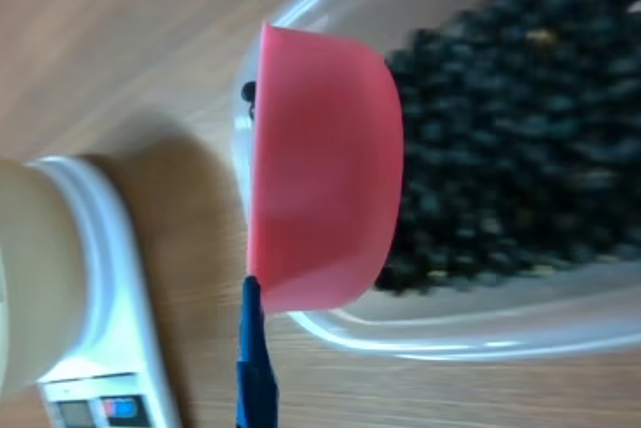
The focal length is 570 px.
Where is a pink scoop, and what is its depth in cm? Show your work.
Location: (329, 158)
Edge pixels: (320, 309), (334, 37)
Size in the image = √((334 − 320)² + (309 − 37)²) = 272 px
Actual size ≈ 6.2 cm
Depth = focal length × actual size ÷ size in the image = 570 × 6.2 ÷ 272 = 13.0 cm
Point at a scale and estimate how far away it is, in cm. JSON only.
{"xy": [103, 388], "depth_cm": 39.3}
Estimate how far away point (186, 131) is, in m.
0.332
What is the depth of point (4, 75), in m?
0.487
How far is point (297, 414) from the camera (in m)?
0.301
